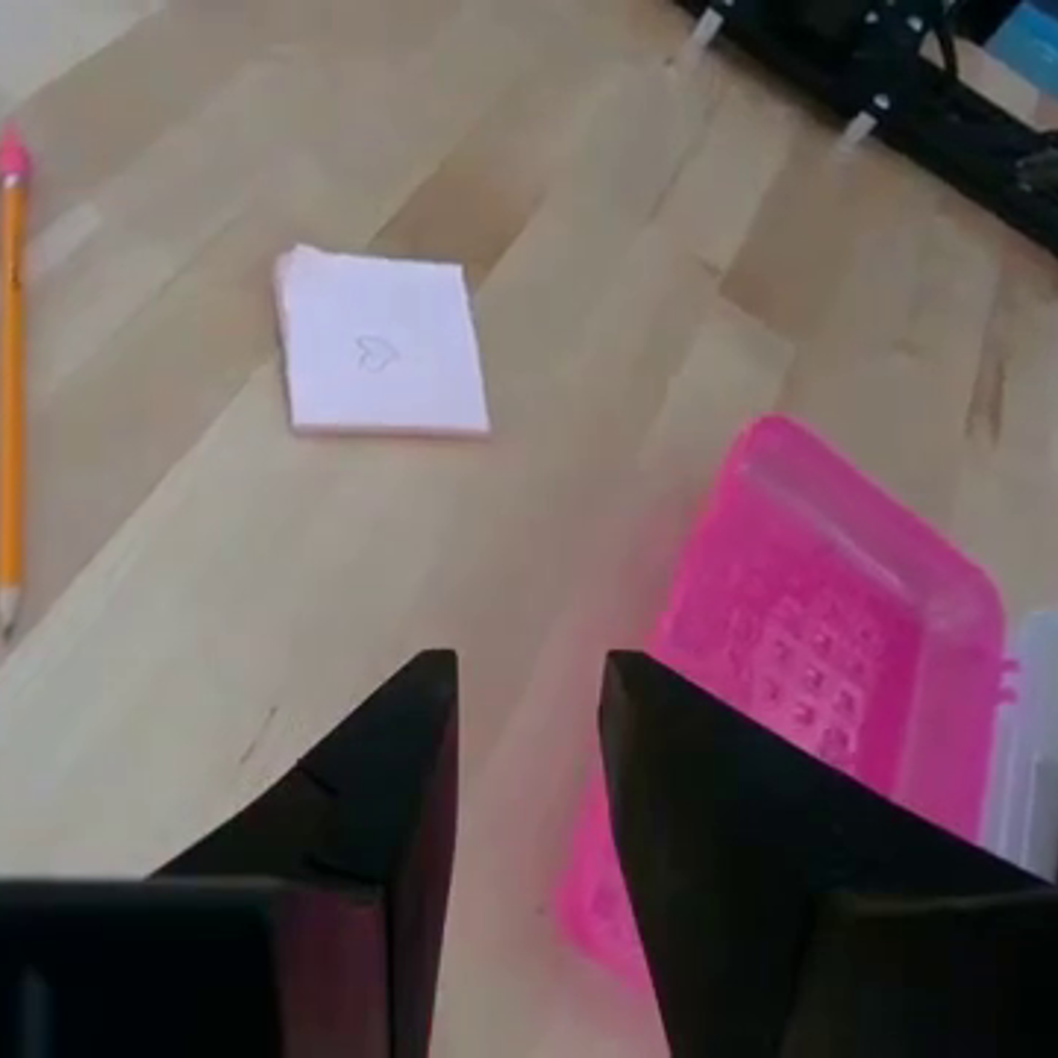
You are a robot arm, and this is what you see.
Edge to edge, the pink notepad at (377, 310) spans 8 cm.
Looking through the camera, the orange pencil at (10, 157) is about 35 cm away.
